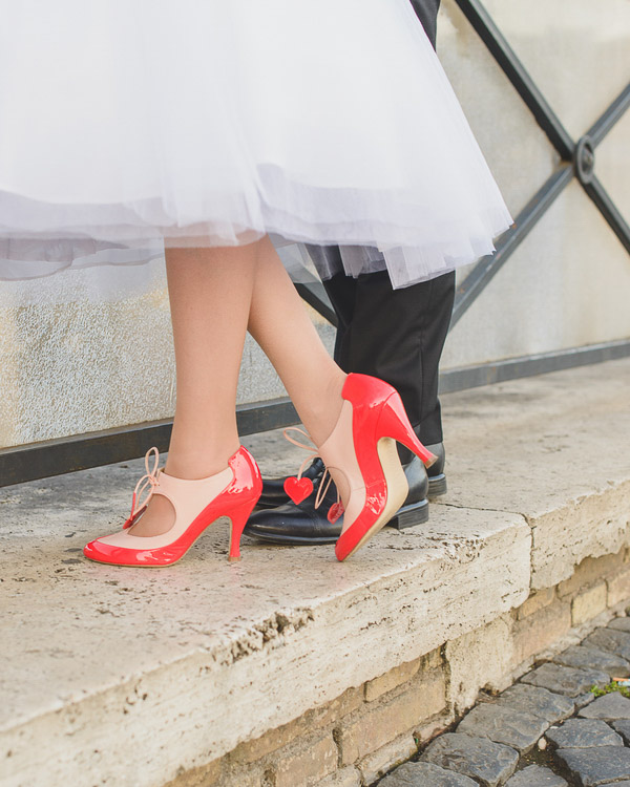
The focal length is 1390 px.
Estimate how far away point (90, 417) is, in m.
2.353
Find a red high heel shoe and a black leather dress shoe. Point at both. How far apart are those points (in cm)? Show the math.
Red high heel shoe: at (370, 458), depth ≈ 166.6 cm
Black leather dress shoe: at (318, 522), depth ≈ 177.9 cm
Gap in the image plane ≈ 10.7 cm
Depth gap = 177.9 - 166.6 = 11.3 cm
Distance = sqrt(gap in the image plane^2 + depth gap^2) = sqrt(10.7^2 + 11.3^2) = 15.6 cm
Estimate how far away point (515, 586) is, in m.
1.926
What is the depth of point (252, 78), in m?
1.470
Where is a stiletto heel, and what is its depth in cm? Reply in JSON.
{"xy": [188, 513], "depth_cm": 164.8}
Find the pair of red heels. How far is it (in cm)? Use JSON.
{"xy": [244, 484], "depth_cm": 166.4}
